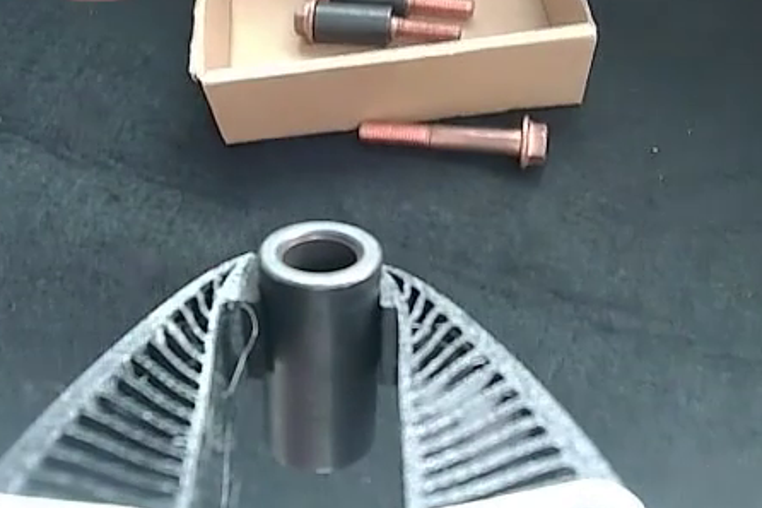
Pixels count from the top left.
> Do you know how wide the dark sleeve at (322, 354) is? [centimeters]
About 1.8 centimeters, judging by the image.
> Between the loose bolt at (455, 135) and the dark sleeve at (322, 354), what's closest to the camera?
The dark sleeve sits closer.
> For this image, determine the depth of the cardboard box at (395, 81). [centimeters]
Looks like 30.4 centimeters.
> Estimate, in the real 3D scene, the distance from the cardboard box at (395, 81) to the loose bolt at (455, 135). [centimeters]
It's about 3.4 centimeters.
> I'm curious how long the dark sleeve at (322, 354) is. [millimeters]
Roughly 41 millimeters at its longest.
